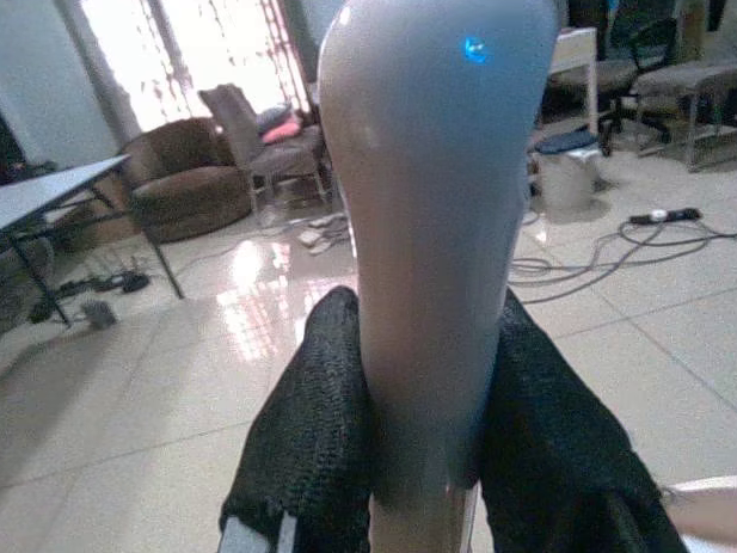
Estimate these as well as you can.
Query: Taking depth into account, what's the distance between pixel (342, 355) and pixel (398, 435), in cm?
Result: Approx. 1.4 cm.
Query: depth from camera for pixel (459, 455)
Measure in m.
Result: Approx. 0.073 m.
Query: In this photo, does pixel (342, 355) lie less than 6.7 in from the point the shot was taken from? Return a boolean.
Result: True
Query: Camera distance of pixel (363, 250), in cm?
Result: Approx. 6.1 cm.
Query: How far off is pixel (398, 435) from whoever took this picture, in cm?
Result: Approx. 6.9 cm.
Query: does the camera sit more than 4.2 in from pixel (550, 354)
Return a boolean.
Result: False
